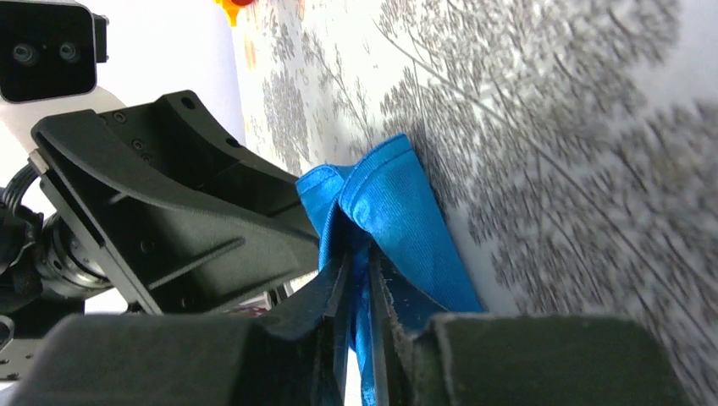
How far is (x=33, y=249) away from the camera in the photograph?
0.201 metres

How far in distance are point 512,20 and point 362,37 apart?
74 millimetres

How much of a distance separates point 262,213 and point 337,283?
0.097 m

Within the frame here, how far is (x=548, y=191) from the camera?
0.075 meters

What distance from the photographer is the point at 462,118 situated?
3.73 inches

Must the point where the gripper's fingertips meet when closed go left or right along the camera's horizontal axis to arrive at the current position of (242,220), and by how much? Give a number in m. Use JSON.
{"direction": "left", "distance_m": 0.046}

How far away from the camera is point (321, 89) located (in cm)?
19.3

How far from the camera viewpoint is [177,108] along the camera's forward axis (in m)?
0.187

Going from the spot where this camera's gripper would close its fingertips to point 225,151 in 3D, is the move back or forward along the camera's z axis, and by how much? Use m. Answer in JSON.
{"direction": "forward", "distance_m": 0.033}

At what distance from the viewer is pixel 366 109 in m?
0.147

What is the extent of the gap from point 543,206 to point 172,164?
6.88 inches

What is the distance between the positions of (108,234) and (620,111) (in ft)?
0.567

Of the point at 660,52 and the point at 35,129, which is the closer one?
the point at 660,52

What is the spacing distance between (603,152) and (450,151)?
4.3 cm

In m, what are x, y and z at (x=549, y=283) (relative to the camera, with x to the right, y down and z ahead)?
(0.040, 0.017, 0.079)

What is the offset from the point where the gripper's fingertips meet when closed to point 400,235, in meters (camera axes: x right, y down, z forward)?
(0.012, -0.010, -0.040)

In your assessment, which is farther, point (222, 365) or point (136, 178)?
point (136, 178)

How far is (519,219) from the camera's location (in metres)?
0.083

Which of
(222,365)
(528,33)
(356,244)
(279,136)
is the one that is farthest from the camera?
(279,136)

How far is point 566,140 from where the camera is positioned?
0.225 ft

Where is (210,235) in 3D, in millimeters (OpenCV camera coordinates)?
(-63, 12, 150)

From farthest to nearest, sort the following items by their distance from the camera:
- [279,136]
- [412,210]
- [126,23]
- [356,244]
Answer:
[126,23] → [279,136] → [356,244] → [412,210]

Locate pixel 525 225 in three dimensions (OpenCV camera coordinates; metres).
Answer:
(0.036, 0.004, 0.082)

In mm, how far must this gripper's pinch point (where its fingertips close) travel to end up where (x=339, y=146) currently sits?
61

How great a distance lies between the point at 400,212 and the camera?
0.110 m

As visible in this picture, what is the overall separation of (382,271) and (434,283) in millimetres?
16
